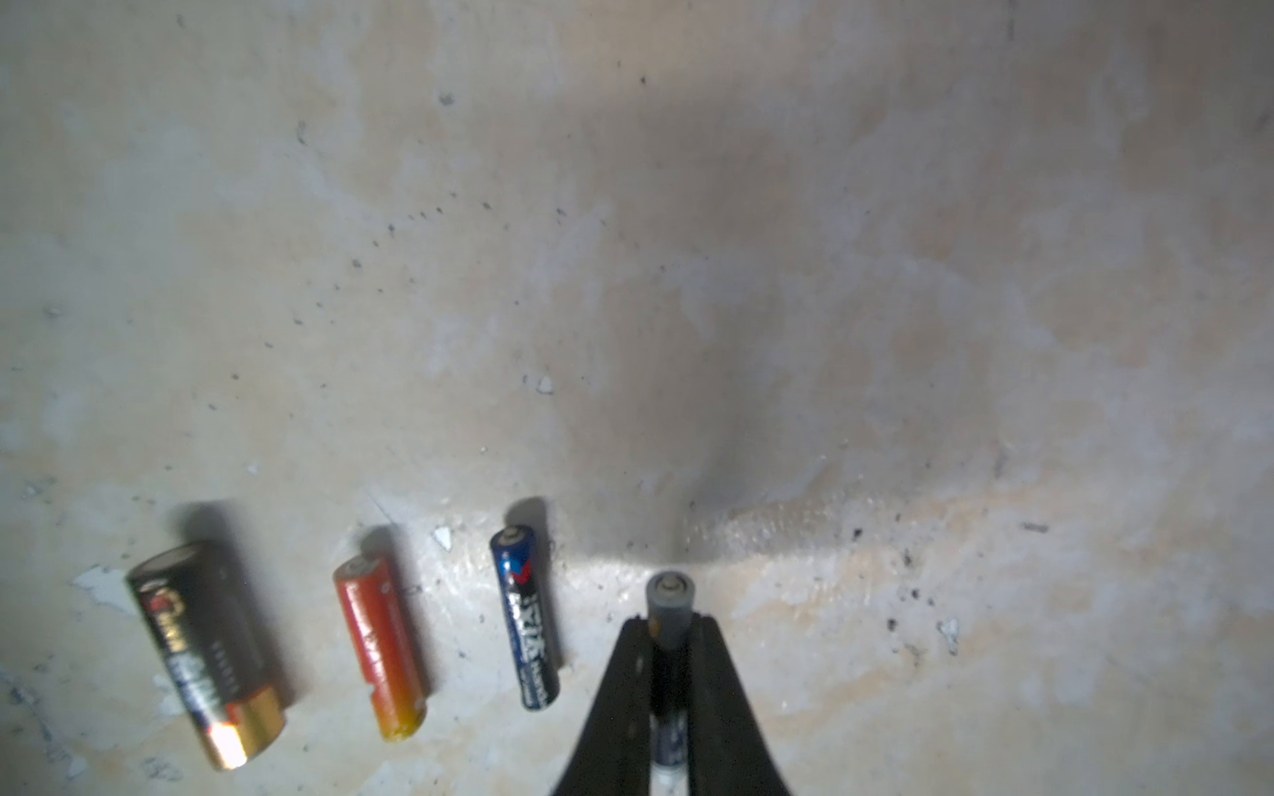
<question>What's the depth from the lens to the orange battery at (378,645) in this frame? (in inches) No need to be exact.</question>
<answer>4in</answer>
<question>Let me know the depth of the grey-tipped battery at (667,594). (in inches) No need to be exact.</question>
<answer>3in</answer>
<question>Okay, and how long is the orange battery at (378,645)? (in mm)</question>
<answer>44mm</answer>
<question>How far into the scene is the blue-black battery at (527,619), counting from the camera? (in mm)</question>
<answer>102mm</answer>
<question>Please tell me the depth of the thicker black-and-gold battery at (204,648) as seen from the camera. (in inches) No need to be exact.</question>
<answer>4in</answer>
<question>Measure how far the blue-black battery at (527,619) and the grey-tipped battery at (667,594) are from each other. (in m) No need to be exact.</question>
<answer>0.04m</answer>
